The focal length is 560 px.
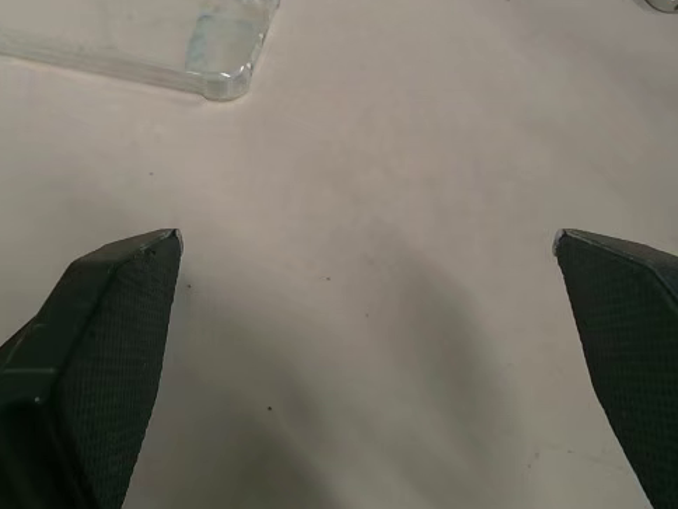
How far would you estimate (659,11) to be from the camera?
0.724 feet

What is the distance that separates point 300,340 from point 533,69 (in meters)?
0.13

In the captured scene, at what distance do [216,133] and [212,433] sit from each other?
82 mm

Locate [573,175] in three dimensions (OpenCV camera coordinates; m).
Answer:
(0.069, -0.023, 0.163)

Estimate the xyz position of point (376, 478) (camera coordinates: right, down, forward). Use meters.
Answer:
(0.007, 0.044, 0.111)

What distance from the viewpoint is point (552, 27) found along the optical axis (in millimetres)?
204

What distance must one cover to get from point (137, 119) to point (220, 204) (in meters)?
0.04

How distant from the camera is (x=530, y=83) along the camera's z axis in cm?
18.4

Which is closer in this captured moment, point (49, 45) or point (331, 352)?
point (331, 352)

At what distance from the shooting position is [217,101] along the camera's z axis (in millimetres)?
159

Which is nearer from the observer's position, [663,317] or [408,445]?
[663,317]

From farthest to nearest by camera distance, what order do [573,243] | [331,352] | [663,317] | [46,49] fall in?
[46,49], [331,352], [573,243], [663,317]

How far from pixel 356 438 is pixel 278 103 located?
0.321 feet

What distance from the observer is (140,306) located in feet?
0.27

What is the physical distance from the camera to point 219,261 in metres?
0.13

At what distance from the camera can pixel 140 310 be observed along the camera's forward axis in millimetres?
81

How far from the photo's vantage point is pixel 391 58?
0.594 feet

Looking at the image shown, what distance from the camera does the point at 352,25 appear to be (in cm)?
18.7

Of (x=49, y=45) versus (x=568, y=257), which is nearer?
(x=568, y=257)

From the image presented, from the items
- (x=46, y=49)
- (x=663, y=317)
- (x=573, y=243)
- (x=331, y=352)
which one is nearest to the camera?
(x=663, y=317)

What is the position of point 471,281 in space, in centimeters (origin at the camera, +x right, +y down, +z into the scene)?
(3.3, 0.6, 13.8)

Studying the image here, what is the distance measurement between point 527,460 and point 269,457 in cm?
5.3

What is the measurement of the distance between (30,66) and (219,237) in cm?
8.1
